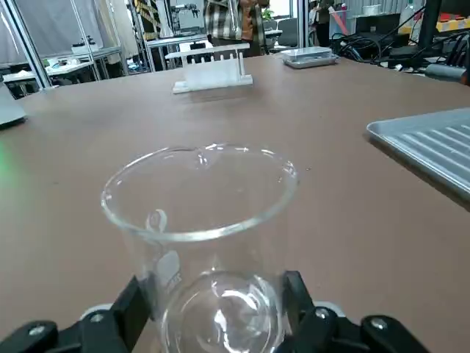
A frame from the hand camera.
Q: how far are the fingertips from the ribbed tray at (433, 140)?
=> About 32.1 centimetres.
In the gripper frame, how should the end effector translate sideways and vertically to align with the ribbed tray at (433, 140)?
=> Right by 24.4 centimetres / up by 7.8 centimetres.
